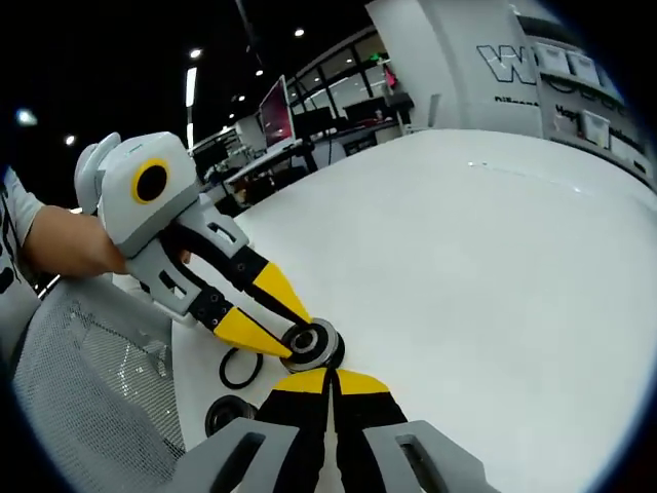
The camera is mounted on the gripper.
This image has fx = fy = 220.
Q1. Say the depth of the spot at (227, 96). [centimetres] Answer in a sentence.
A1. Looking through the camera, the spot at (227, 96) is about 266.0 cm away.

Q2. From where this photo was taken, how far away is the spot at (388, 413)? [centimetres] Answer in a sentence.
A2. The camera sees the spot at (388, 413) at a depth of 6.1 cm.

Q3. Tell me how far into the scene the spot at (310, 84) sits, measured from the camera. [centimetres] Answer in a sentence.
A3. The spot at (310, 84) lies at roughly 301.2 cm from the camera.

